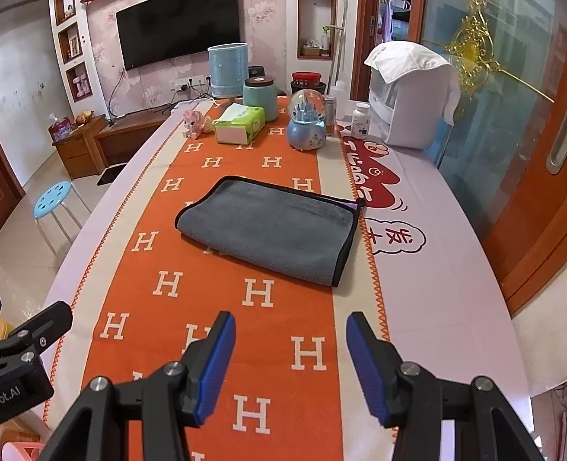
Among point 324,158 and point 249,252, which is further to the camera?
point 324,158

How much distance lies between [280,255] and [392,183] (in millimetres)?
342

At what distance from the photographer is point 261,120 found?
0.735m

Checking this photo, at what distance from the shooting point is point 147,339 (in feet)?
1.066

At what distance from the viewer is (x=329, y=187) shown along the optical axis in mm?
554

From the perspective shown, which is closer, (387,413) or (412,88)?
(387,413)

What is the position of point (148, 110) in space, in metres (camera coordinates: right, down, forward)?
(-1.314, -1.194, 2.156)

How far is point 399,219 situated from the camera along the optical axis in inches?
19.29

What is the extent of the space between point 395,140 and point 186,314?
67.4 centimetres

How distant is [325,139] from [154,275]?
20.21 inches

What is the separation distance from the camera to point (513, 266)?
346 millimetres

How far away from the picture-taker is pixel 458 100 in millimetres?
508

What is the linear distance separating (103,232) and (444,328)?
67.2 cm

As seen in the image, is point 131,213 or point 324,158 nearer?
point 131,213

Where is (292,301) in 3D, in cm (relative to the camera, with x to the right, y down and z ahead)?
(1.3, 10.2, 37.1)

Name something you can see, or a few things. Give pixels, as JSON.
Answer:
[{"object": "orange runner", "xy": [221, 310]}]

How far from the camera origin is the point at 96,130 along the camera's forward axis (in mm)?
1939

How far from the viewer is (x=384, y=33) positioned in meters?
1.251
